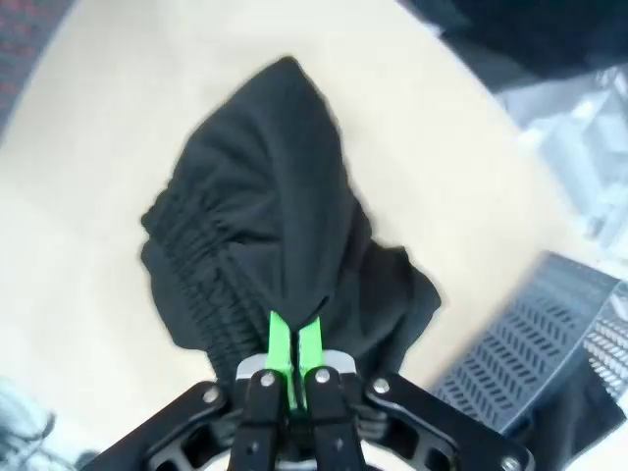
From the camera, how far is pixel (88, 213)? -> 27.9 cm
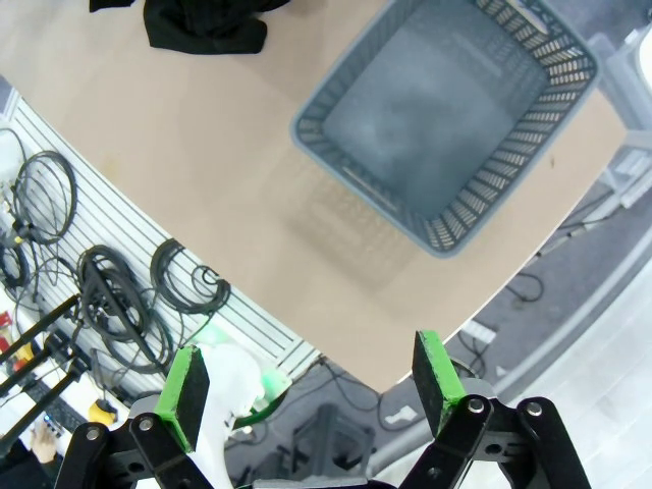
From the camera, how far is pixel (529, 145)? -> 36.2 cm
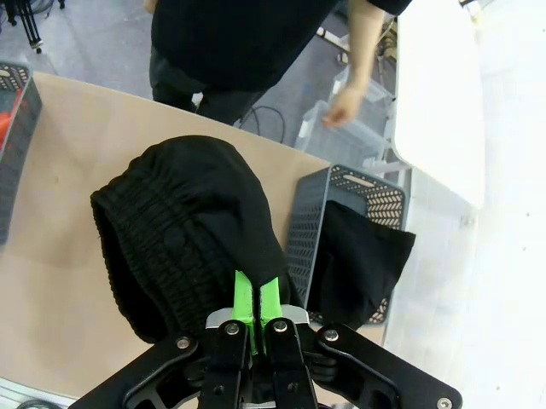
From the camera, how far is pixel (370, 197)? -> 72.9 cm
